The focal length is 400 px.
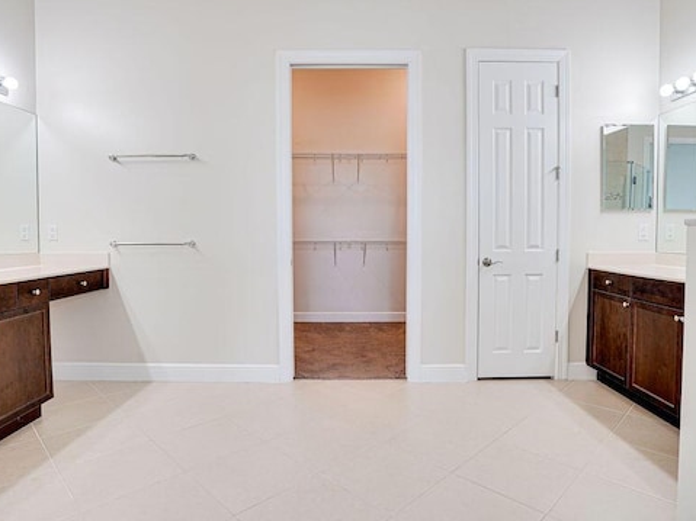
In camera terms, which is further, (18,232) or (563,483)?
(18,232)

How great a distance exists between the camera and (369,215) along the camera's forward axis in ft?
16.1

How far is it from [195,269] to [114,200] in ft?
2.51

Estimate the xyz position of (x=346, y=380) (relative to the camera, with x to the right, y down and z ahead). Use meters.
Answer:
(-0.01, 0.88, 2.98)

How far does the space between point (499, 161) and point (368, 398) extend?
1876 millimetres

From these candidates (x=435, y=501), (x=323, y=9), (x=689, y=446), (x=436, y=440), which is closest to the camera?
(x=689, y=446)

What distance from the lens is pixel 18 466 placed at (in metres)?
1.95

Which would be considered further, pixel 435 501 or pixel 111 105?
pixel 111 105

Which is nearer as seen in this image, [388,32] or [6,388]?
[6,388]

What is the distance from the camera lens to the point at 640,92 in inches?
113

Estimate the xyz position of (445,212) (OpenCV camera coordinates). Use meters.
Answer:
(0.70, -0.35, 2.88)

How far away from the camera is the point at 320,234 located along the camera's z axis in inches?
195

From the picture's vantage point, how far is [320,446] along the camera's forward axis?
6.84ft

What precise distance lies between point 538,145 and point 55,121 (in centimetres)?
347

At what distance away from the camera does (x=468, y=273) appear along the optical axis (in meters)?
2.89

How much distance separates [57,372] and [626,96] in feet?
15.2

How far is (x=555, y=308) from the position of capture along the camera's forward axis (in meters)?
2.94

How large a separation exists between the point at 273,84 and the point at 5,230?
2.07 m

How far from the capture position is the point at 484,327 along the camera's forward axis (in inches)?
115

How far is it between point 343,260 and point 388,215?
2.57 ft

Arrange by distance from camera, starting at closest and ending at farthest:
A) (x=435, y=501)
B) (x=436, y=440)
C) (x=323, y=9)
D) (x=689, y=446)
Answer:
(x=689, y=446) < (x=435, y=501) < (x=436, y=440) < (x=323, y=9)

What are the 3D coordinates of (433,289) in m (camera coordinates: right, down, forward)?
(0.62, 0.21, 2.92)

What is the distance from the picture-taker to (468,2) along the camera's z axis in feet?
9.14
